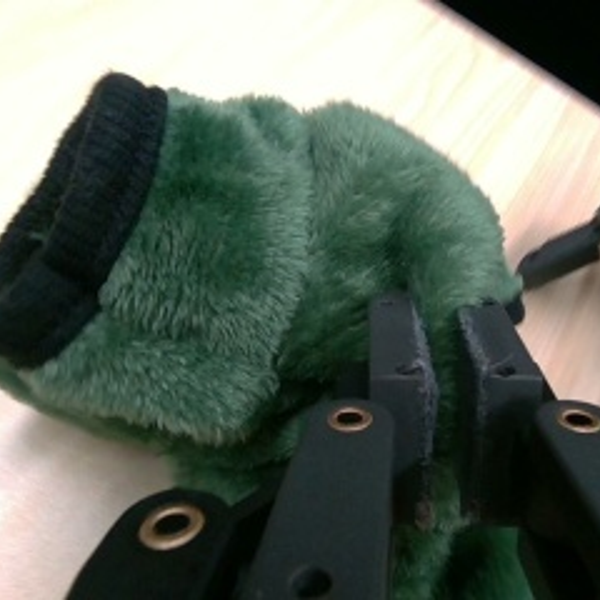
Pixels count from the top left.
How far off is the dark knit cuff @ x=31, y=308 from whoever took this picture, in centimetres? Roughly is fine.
Approximately 9 centimetres.
